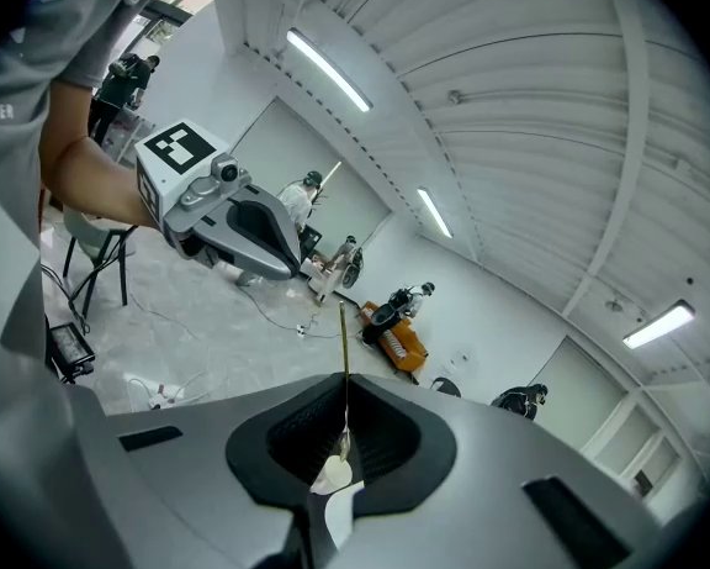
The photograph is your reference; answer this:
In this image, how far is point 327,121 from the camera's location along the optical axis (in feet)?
8.54

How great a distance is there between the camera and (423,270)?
4.08 m

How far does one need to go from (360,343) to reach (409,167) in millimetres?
2977

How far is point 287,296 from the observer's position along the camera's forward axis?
8.824 ft

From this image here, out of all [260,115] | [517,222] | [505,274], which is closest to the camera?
[517,222]

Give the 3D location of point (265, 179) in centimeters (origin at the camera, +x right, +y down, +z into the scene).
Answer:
(-155.8, -183.6, 279.6)

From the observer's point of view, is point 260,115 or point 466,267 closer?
point 260,115

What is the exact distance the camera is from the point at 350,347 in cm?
276.5

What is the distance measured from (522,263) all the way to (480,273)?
947 millimetres

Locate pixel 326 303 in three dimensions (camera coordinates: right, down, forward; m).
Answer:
(-0.554, 0.357, 3.532)

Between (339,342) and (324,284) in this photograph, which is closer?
(339,342)

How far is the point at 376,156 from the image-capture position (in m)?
2.92

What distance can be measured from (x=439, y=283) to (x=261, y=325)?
3.39 metres

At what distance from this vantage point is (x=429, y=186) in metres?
2.65

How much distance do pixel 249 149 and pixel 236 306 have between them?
2673mm

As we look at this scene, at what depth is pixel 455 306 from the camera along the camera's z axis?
336.7cm

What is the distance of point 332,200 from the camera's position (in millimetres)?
3476

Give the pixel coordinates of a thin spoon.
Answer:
(344,341)
